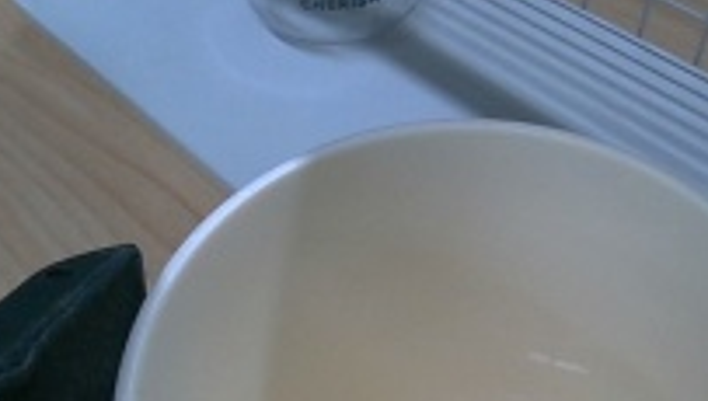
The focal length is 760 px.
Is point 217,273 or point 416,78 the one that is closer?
point 217,273

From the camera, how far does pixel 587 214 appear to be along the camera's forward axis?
0.103m

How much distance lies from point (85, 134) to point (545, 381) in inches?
8.94

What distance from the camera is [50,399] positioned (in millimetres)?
73

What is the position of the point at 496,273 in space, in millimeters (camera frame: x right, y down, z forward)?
(22, 11, 116)

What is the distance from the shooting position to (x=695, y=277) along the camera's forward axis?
3.69 inches

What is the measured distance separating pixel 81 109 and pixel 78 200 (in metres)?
0.049

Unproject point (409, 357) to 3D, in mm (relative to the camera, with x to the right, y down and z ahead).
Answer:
(9, 26, 124)

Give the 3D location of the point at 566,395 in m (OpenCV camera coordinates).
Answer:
(0.034, 0.031, 0.117)

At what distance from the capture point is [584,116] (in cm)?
25.5

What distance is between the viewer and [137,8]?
320mm

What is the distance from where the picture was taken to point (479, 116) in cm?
25.9

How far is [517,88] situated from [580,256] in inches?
6.61

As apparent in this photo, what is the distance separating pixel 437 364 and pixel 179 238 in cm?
15.2

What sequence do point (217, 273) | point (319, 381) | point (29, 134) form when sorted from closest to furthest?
point (217, 273), point (319, 381), point (29, 134)

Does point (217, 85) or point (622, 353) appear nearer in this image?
point (622, 353)

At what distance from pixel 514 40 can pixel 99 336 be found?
9.16 inches

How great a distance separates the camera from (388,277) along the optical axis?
4.56 inches

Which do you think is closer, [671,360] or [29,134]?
[671,360]

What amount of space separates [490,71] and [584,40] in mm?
40

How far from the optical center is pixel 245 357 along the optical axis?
0.330 ft

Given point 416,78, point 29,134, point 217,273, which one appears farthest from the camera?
point 29,134

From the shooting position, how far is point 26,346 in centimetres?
7.1
